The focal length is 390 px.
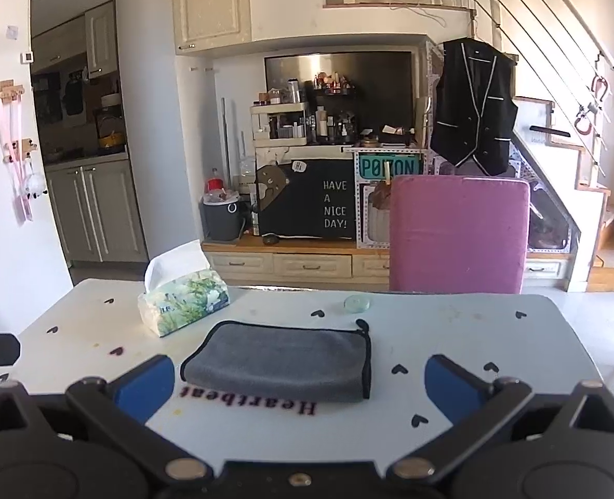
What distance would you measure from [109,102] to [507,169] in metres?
2.48

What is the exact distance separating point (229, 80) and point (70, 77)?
1.51 meters

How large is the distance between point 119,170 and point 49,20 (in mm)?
1275

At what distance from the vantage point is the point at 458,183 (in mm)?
1797

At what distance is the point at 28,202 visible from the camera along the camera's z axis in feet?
3.67

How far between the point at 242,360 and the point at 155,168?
2.00m

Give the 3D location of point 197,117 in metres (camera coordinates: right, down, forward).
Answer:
(-0.701, -0.852, 2.326)

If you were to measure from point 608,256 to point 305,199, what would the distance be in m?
2.08

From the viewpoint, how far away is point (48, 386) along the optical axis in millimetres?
553

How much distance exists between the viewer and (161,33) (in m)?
1.92

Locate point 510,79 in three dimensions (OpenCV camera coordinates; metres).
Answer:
(1.062, -0.892, 1.677)

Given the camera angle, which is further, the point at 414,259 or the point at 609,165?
the point at 609,165

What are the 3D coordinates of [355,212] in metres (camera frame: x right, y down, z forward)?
(0.278, -0.213, 2.199)

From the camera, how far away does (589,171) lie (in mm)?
1813

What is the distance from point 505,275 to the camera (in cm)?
189.2

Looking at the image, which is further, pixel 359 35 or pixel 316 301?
pixel 359 35

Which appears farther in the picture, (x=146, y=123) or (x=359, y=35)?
(x=146, y=123)

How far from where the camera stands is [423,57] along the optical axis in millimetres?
2015

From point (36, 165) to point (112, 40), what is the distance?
1.35 meters

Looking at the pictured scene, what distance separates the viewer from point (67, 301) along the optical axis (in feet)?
2.77

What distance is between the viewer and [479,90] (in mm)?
1728

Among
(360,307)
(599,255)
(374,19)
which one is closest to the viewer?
(360,307)

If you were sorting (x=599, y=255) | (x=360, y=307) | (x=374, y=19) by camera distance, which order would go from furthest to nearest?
1. (x=599, y=255)
2. (x=374, y=19)
3. (x=360, y=307)
